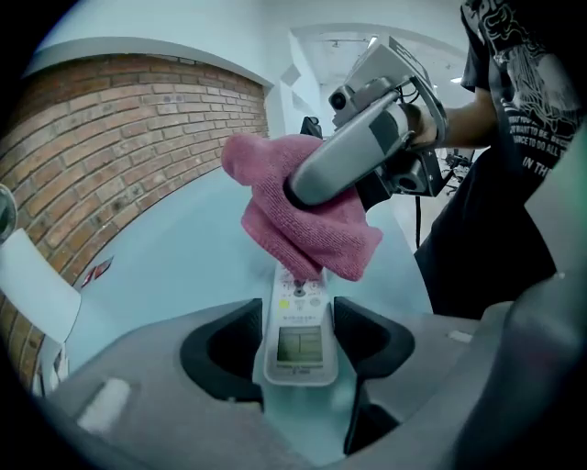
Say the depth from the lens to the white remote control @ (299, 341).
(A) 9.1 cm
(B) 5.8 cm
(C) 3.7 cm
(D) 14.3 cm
B

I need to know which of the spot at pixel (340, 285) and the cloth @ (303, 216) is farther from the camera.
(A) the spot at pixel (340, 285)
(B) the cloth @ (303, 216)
A

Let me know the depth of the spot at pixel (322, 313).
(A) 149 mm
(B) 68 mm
B

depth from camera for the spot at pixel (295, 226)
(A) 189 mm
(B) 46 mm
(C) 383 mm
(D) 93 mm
D

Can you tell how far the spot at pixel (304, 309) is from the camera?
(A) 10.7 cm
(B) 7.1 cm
B

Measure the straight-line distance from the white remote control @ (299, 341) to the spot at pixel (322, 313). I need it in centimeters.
1.9 cm.

